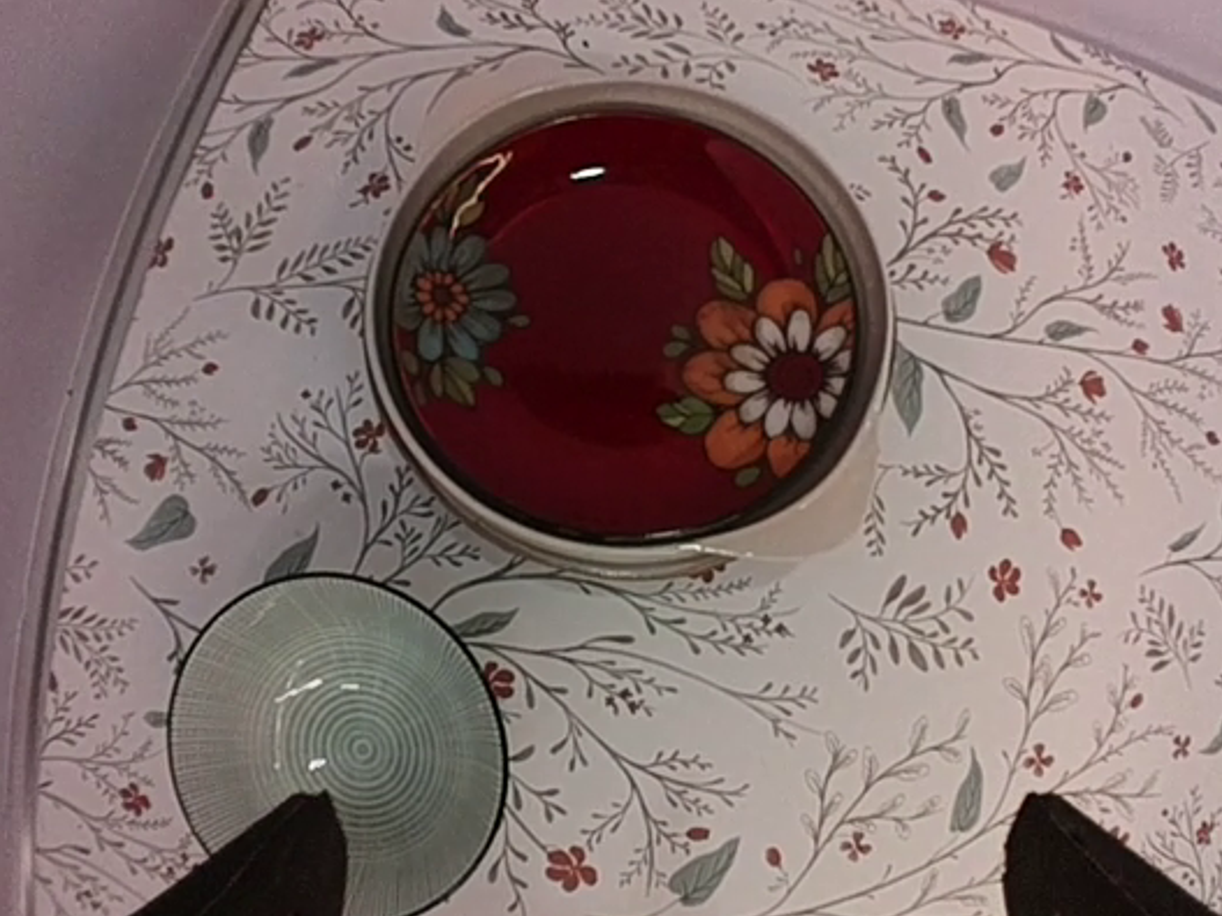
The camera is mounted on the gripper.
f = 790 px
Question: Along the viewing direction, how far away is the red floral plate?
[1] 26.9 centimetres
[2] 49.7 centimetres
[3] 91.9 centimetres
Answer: 1

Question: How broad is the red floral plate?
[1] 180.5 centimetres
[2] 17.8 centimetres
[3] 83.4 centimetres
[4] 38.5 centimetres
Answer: 2

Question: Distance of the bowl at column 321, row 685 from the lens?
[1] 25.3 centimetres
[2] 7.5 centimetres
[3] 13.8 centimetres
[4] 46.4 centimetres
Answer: 1

